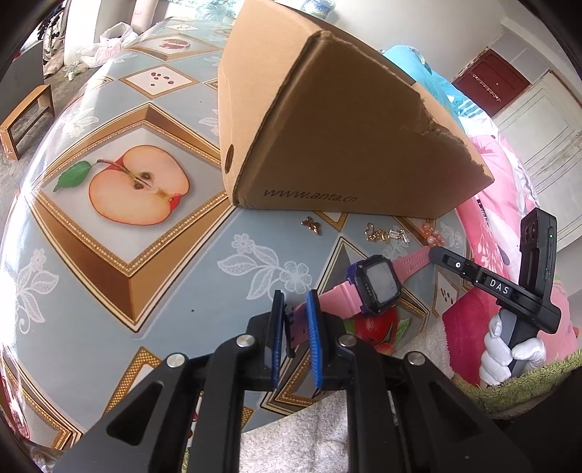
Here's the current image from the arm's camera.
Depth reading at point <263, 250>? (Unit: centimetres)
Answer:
13.9 centimetres
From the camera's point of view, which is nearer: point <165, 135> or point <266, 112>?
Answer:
Point <266, 112>
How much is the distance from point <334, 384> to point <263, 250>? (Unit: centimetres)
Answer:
9.3 centimetres
